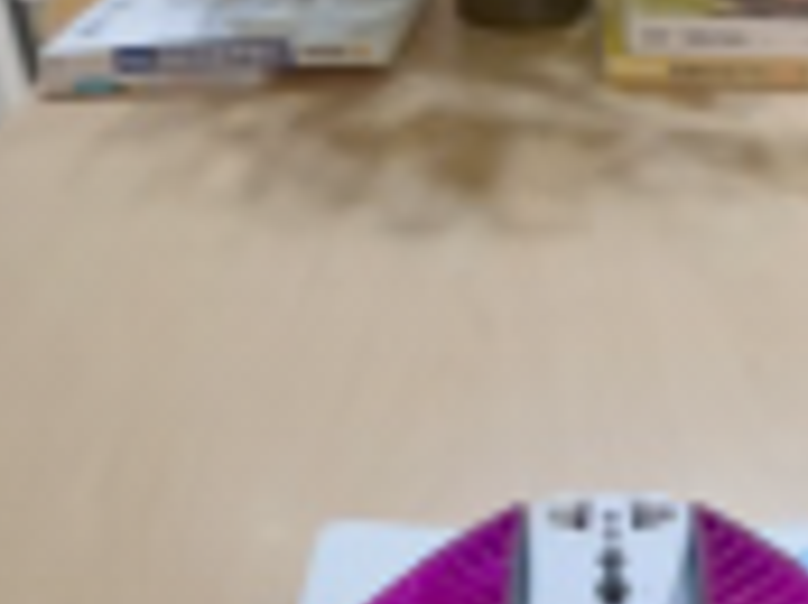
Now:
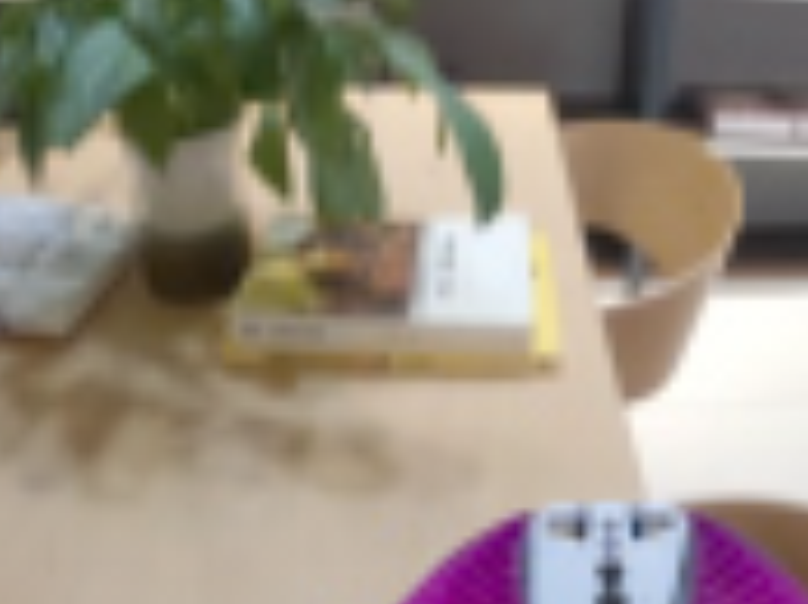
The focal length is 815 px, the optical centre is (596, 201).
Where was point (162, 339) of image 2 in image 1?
[515, 64]
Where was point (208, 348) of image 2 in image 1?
[587, 68]
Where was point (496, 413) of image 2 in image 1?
out of view
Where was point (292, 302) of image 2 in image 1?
[698, 6]
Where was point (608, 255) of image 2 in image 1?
hidden
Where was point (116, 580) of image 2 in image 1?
[594, 327]
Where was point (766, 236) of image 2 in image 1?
out of view
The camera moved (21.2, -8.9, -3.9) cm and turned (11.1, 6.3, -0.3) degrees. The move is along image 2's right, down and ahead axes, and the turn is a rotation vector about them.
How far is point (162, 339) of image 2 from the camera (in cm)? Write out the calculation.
In image 1: (515, 64)
Lens distortion: too large to triangulate
Depth by eye: about 52.2 cm
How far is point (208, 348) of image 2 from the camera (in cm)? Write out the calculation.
In image 1: (587, 68)
Lens distortion: too large to triangulate
Depth by eye: about 52.0 cm
